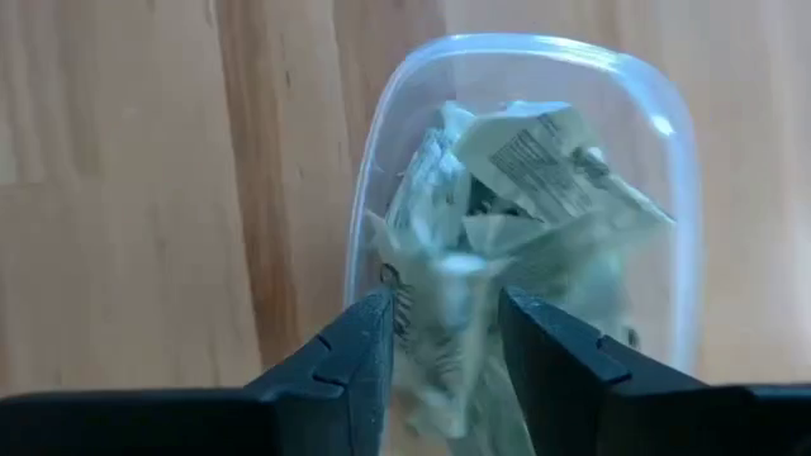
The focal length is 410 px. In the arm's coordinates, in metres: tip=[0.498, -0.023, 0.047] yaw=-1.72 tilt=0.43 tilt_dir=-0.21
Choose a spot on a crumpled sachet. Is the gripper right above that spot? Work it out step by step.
Crumpled sachet: pixel (446, 332)
Going straight down, the gripper lands at: (448, 297)
Error right in the image ≈ 0.001 m
Error up in the image ≈ -0.011 m
Image right, in the arm's axes = (cos(yaw), sin(yaw)) = (cos(-1.72), sin(-1.72)) = (-0.149, -0.989)
Image up, in the arm's axes = (-sin(yaw), cos(yaw)) = (0.989, -0.149)
Move = error right × image right + error up × image up = 0.001 × (-0.149, -0.989) + (-0.011) × (0.989, -0.149) = (-0.011, 0.001) m
Goal = tip + move = (0.498, -0.023) + (-0.011, 0.001) = (0.487, -0.022) m
Length of the move = √((-0.011)² + 0.001²) = 0.011 m
Lined up (within 0.02 m)? 0.011 < 0.02, so yes
